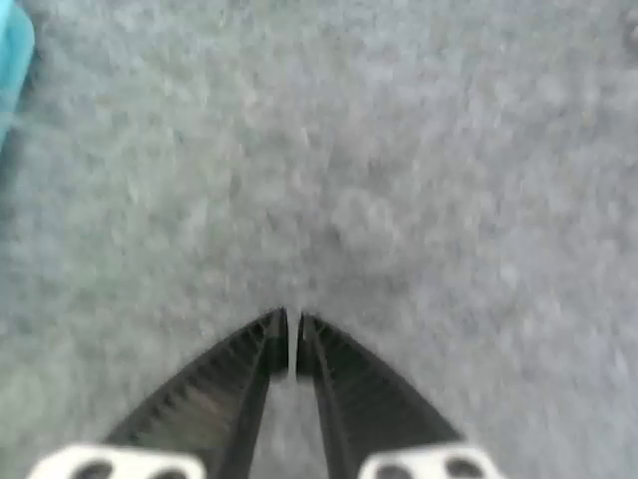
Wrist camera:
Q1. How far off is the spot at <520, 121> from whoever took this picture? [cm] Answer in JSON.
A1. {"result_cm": 21.1}

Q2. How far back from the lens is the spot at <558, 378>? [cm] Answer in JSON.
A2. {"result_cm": 17.9}

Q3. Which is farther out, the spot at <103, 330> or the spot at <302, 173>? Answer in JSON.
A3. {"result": "spot at <302, 173>"}

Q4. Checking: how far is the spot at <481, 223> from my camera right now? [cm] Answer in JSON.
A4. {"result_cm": 19.0}

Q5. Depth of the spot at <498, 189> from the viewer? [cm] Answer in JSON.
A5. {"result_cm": 19.7}

